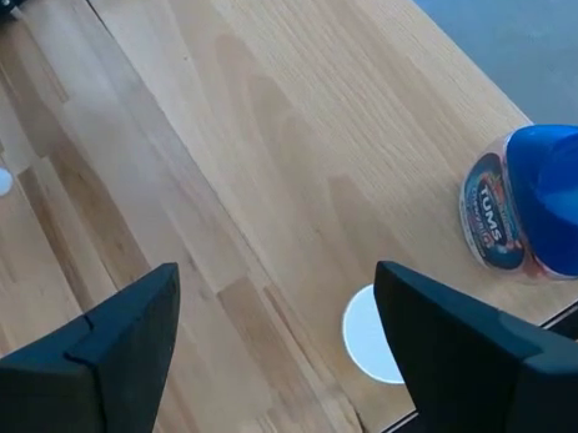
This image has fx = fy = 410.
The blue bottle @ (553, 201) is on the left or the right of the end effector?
Right
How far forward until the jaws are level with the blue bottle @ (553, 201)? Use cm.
6.0 centimeters
